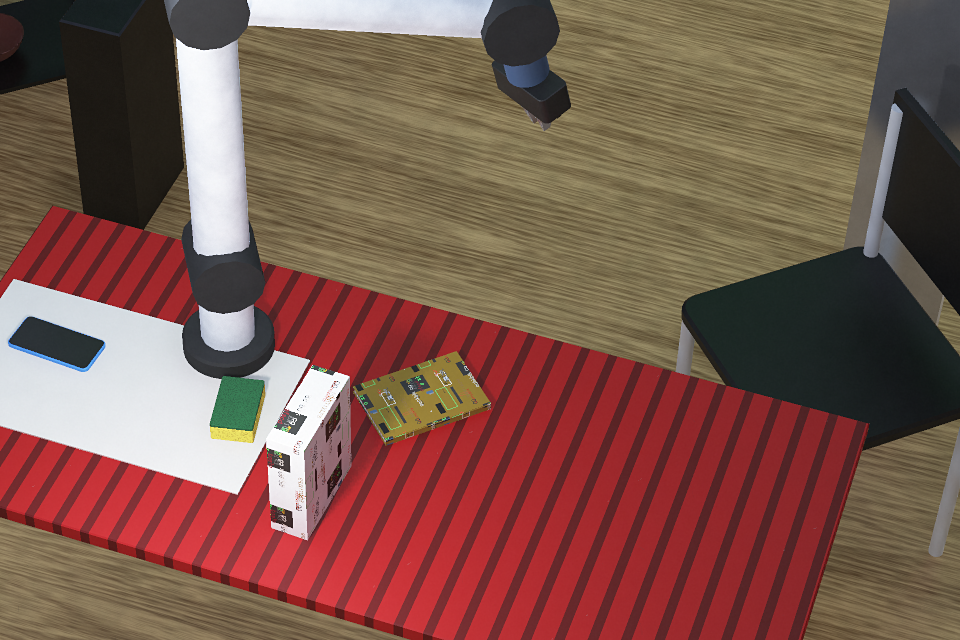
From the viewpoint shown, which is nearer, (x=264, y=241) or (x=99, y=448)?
(x=99, y=448)

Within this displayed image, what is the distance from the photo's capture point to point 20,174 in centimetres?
530.0

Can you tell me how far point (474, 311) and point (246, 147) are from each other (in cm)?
71.5

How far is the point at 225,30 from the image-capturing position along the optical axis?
325.2cm

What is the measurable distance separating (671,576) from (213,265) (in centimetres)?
81.5

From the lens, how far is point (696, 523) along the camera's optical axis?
355.8 centimetres

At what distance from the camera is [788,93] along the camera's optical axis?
5558 mm

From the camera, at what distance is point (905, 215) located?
4365 mm

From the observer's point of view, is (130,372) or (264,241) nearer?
(130,372)

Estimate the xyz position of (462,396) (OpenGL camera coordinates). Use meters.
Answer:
(-0.027, -0.118, -3.706)

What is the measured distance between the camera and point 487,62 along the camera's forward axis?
18.396 feet

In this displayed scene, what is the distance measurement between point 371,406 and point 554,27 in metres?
0.684

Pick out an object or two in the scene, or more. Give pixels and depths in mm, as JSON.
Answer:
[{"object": "book", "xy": [421, 398], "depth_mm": 3700}, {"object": "box", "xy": [309, 452], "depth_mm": 3399}]

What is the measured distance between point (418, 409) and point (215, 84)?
640 mm

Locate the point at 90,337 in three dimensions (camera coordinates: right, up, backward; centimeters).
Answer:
(-61.2, -2.7, -377.4)

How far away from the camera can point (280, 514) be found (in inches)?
137.72

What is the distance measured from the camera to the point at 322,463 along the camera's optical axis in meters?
3.474

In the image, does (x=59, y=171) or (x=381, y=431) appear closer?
(x=381, y=431)
